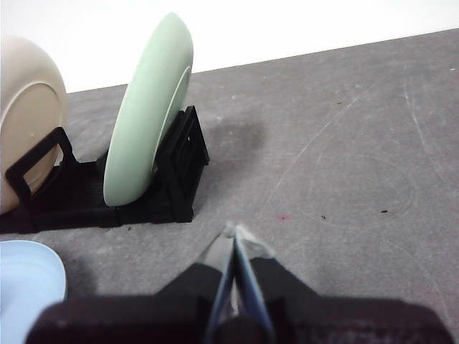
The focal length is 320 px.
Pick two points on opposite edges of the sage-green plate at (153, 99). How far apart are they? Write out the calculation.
Actual size ≈ 17.6 cm
Edges: (109, 205), (184, 25)
Size in the image = √((184 - 109)² + (205 - 25)²) = 195 px
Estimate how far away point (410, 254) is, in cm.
25.0
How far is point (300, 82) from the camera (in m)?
0.589
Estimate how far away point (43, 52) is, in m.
0.359
